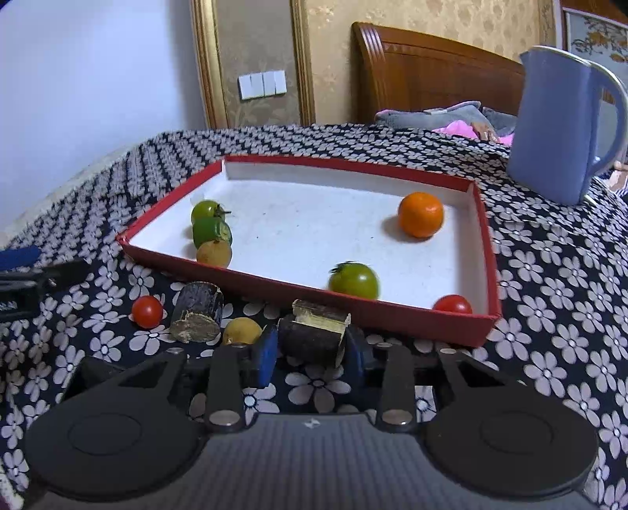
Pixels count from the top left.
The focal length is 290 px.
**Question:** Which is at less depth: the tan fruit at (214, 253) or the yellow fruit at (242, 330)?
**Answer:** the yellow fruit

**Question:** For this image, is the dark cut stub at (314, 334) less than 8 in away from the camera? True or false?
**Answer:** true

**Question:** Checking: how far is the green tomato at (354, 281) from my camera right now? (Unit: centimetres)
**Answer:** 17.8 cm

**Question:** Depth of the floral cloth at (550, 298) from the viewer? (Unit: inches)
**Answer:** 7.2 in

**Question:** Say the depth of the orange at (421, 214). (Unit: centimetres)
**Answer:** 23.5 cm

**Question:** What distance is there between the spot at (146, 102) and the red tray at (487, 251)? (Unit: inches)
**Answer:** 43.7 in

